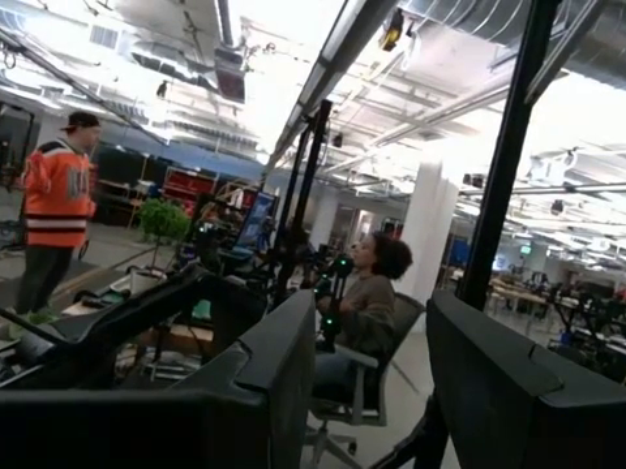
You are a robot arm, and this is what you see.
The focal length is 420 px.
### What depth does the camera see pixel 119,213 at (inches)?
229.5 in

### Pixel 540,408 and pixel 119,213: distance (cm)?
634.7 cm

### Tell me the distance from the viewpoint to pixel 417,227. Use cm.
484.6 cm

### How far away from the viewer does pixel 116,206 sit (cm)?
583.0 cm

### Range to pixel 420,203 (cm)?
488.7 cm

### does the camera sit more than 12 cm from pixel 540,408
Nope

